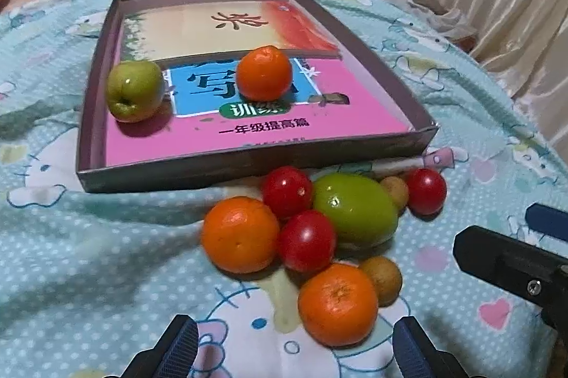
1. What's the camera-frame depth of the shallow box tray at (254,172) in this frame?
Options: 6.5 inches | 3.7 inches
6.5 inches
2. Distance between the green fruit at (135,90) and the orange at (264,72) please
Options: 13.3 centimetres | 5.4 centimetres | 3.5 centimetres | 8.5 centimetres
8.5 centimetres
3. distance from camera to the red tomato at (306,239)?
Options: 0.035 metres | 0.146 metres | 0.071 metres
0.146 metres
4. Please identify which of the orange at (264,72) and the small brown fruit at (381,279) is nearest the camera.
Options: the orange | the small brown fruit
the small brown fruit
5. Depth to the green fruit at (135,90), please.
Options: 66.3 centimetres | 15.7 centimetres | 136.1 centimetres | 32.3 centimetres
15.7 centimetres
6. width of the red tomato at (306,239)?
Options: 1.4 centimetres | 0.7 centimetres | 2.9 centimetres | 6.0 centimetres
2.9 centimetres
